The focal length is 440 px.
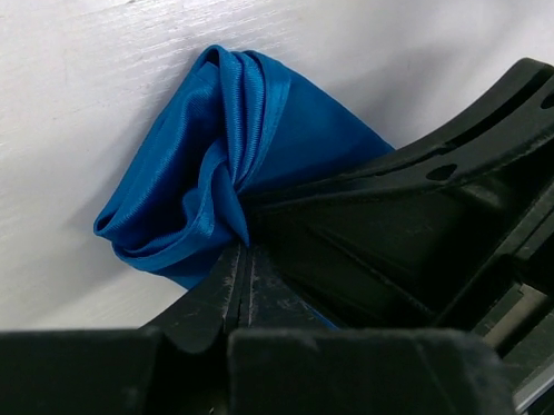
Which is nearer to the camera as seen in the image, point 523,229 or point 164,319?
point 164,319

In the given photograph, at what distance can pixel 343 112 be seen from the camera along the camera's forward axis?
0.523 feet

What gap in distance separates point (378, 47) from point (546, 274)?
0.11 meters

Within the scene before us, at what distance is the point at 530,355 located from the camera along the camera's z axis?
124 mm

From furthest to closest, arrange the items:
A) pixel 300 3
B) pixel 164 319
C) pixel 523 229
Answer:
pixel 300 3 > pixel 523 229 > pixel 164 319

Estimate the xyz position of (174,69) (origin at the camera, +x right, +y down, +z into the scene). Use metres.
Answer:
(-0.034, -0.046, 0.142)

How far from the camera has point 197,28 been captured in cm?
14.1

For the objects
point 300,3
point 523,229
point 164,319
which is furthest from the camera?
point 300,3

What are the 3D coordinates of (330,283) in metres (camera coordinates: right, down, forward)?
(0.018, 0.025, 0.148)

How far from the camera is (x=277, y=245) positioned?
148 millimetres

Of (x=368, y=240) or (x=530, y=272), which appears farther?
(x=368, y=240)

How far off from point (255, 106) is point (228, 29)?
33 mm

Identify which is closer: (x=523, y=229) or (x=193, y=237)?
(x=523, y=229)

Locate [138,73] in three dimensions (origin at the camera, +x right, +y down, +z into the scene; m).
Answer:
(-0.044, -0.043, 0.137)

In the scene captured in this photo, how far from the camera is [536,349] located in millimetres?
123

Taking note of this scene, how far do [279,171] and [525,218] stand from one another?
0.252ft

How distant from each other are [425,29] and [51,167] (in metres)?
0.16

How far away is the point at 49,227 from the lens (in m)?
0.14

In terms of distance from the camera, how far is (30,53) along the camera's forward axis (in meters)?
0.12

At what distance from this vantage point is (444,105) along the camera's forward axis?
0.21 meters

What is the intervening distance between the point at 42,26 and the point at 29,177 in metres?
0.04

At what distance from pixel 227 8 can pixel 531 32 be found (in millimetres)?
166

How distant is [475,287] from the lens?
0.407 ft
